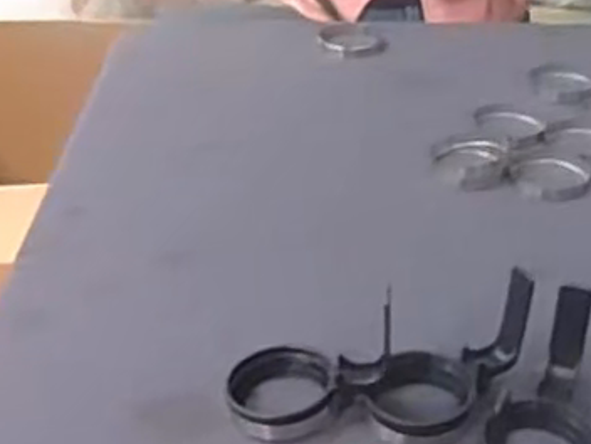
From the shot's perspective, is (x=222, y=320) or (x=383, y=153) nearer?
(x=222, y=320)

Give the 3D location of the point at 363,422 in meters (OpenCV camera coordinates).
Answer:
(0.044, 0.128, 0.638)

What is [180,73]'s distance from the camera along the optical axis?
1047 millimetres

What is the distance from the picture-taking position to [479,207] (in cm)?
85.9

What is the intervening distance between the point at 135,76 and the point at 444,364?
0.535 m

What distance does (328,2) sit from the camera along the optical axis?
1347 millimetres

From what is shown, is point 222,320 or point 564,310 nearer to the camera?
point 564,310

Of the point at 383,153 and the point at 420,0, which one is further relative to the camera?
the point at 420,0

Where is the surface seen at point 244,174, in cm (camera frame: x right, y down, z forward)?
(-4.4, -4.1, 89.1)

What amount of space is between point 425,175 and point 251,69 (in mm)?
256

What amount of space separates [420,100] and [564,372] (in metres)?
0.435

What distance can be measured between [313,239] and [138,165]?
175 millimetres

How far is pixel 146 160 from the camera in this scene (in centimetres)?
89.7

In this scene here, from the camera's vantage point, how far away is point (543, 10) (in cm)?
241.0

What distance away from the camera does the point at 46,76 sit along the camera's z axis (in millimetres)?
1645

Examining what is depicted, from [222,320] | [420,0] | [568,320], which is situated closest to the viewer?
[568,320]

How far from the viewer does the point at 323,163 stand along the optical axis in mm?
905

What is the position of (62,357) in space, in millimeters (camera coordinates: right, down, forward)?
(-155, 91, 679)

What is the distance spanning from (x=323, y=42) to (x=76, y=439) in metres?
0.614

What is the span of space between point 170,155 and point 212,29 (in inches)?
11.20

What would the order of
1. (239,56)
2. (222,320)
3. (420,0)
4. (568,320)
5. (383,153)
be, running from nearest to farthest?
1. (568,320)
2. (222,320)
3. (383,153)
4. (239,56)
5. (420,0)

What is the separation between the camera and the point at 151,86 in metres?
1.025

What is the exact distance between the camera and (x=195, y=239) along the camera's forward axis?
0.805m
